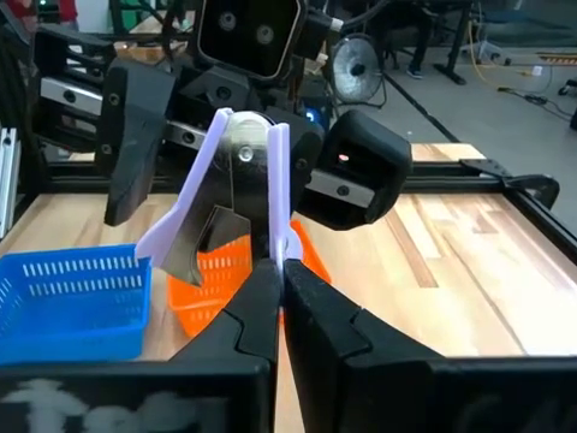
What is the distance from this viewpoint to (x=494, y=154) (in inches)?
105.32

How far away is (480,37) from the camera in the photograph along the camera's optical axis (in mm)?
4416

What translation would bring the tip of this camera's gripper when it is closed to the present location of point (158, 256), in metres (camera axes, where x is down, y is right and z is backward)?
(-0.005, -0.042, -0.013)

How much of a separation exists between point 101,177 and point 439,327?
49.9cm

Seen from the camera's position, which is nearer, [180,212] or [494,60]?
[180,212]

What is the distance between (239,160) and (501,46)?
5.316 metres

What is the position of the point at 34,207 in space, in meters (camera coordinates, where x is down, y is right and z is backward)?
(-0.013, -0.370, -0.533)

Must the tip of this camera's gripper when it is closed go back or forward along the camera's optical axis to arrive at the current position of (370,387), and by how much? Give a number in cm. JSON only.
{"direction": "back", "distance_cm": 5.9}

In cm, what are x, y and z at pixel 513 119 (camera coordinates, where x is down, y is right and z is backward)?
(-75.5, 174.4, -320.5)

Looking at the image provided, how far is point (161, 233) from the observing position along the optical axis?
0.395 feet

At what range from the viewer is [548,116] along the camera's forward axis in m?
3.305

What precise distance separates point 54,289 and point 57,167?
0.281 metres

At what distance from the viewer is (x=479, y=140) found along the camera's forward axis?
285.1cm

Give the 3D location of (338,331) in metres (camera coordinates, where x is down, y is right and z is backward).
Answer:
(0.019, 0.008, -0.067)

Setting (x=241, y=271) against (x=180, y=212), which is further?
(x=241, y=271)

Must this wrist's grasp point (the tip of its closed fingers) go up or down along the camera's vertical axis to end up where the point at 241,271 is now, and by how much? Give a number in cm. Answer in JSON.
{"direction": "down", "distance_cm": 4.6}

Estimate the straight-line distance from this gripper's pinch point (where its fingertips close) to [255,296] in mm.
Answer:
30

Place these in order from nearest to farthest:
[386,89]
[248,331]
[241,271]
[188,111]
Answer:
[248,331] < [188,111] < [241,271] < [386,89]

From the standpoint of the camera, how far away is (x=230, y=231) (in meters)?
0.138

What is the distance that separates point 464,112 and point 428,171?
117.97 inches

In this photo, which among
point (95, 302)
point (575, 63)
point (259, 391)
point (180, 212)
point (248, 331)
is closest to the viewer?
point (259, 391)

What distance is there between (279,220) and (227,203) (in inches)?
0.92

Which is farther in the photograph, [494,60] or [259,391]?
[494,60]

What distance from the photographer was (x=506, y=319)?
1.398 feet

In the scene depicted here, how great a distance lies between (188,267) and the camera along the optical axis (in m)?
0.127

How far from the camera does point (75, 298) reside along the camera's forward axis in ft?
1.296

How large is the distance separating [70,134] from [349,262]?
1.183 feet
